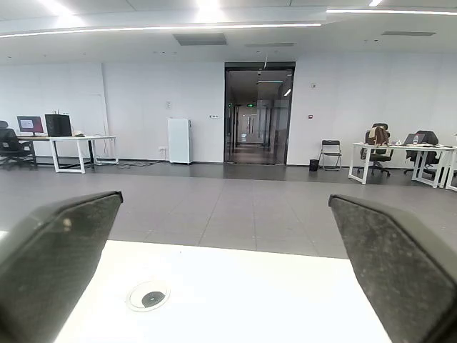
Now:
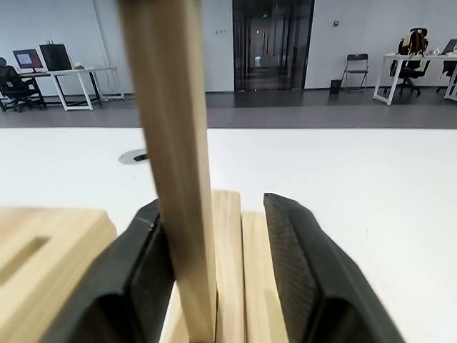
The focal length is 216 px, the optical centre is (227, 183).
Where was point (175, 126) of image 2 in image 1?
out of view
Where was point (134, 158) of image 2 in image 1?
[142, 300]
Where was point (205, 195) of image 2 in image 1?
out of view
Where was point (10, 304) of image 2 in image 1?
out of view
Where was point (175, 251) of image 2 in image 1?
out of view
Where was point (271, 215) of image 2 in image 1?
out of view
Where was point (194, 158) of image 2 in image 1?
moved
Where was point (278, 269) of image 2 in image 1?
out of view
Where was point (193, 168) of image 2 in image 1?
out of view
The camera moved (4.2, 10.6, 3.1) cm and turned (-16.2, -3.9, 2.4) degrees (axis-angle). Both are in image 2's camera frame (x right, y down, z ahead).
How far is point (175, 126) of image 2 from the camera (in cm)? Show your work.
In image 1: out of view, so can't triangulate
Depth ≈ 5.2 cm
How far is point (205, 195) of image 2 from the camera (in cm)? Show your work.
In image 1: out of view, so can't triangulate
Depth ≈ 6.4 cm
